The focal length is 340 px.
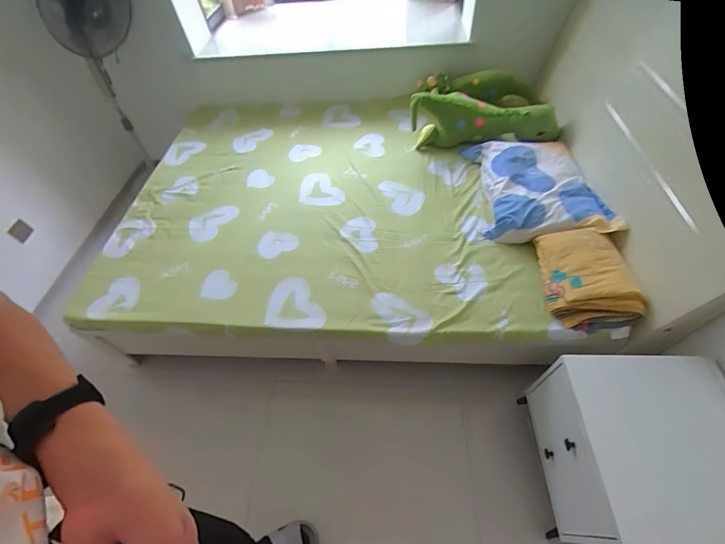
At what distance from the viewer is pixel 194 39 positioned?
2.008 meters

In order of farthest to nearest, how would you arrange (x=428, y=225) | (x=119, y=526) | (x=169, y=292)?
(x=428, y=225)
(x=169, y=292)
(x=119, y=526)

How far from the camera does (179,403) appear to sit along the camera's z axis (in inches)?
57.44

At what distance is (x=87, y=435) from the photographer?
0.902 ft

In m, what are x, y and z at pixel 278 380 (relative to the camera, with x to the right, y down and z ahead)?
(-0.348, 0.451, 1.410)

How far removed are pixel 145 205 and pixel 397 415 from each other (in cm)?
139.4

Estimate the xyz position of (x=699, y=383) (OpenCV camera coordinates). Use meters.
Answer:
(0.873, 0.289, 0.877)

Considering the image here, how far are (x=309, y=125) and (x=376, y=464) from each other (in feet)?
5.071

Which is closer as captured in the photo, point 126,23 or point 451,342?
point 451,342

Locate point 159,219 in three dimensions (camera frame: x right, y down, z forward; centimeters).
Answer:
(-84.1, -21.7, 140.7)

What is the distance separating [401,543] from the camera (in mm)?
1247

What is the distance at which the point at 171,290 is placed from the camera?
3.879ft

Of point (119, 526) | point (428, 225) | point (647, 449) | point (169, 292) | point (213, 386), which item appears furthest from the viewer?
point (213, 386)

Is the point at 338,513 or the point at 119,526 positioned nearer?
the point at 119,526

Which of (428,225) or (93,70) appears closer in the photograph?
(428,225)

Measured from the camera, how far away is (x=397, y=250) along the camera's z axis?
1283 mm

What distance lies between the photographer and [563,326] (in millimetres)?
1029

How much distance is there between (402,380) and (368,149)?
1043 millimetres

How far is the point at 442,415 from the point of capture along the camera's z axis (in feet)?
4.555

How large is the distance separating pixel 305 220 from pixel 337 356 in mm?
564

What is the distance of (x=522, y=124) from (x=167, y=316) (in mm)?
1556

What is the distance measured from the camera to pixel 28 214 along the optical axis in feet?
4.747

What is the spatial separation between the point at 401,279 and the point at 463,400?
577 millimetres
